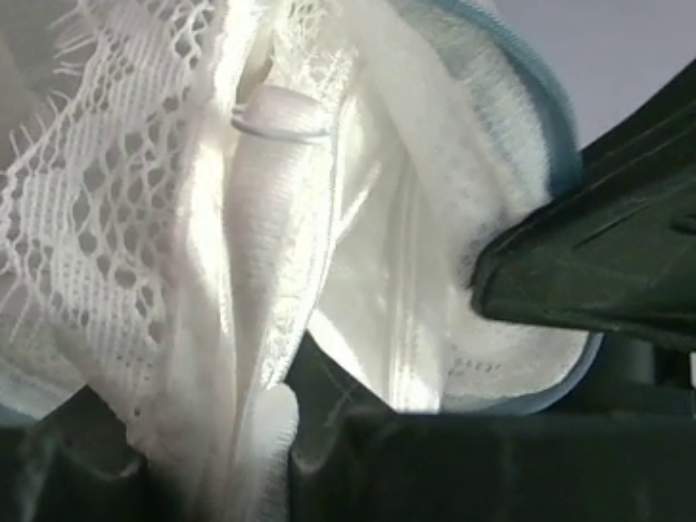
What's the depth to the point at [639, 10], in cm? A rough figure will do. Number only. 62
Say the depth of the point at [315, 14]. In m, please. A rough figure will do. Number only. 0.10
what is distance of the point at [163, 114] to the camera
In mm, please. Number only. 87
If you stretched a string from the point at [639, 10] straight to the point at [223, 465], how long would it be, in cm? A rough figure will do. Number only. 63
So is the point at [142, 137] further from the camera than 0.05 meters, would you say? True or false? True.
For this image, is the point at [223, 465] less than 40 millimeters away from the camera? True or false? False.
